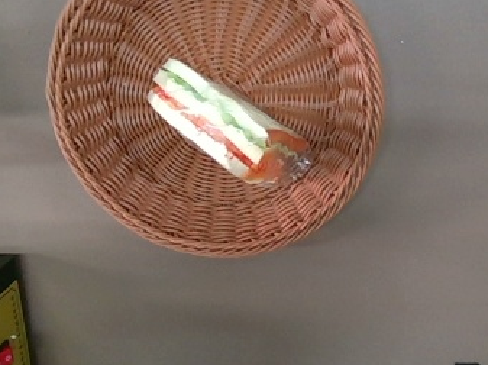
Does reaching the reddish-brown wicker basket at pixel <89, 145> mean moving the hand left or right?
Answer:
Left for the reddish-brown wicker basket at pixel <89, 145>.
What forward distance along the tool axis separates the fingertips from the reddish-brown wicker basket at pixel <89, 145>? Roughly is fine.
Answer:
14 in in the pointing direction.
